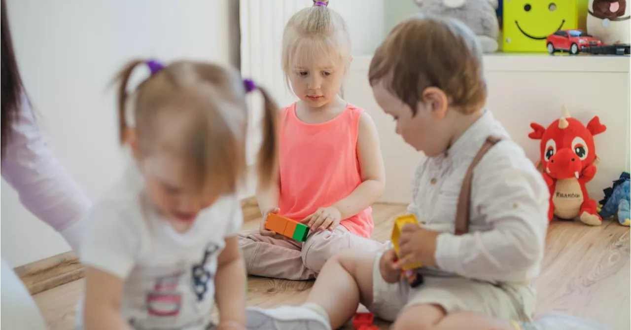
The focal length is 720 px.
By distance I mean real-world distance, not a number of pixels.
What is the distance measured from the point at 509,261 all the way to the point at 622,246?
88cm

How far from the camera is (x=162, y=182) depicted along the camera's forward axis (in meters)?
0.80

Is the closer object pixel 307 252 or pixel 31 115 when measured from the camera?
pixel 31 115

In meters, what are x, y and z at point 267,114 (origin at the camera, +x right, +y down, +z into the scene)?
(-0.06, -0.06, 0.88)

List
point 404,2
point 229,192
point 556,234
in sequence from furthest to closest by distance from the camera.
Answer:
1. point 404,2
2. point 556,234
3. point 229,192

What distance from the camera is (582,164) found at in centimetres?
198

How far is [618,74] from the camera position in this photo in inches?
78.5

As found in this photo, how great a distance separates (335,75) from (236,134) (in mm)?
759

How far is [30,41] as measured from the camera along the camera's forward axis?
1392 mm

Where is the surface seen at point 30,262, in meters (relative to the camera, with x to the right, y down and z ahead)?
(-0.58, 0.20, 1.46)

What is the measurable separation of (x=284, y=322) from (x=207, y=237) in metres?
0.24

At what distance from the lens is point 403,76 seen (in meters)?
1.03

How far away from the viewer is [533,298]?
111cm

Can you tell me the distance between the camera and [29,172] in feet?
3.82

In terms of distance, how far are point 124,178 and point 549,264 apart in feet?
3.49

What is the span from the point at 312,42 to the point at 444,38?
1.70 ft

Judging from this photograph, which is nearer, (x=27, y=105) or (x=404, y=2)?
(x=27, y=105)

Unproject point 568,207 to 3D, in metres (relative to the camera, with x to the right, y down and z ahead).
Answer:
(0.69, 0.12, 1.98)

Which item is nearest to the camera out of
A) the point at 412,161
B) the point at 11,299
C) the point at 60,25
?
the point at 11,299

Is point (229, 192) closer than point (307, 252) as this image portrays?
Yes

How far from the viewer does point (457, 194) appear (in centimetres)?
106

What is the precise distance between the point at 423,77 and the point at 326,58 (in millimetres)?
498

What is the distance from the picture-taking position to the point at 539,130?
6.70 feet
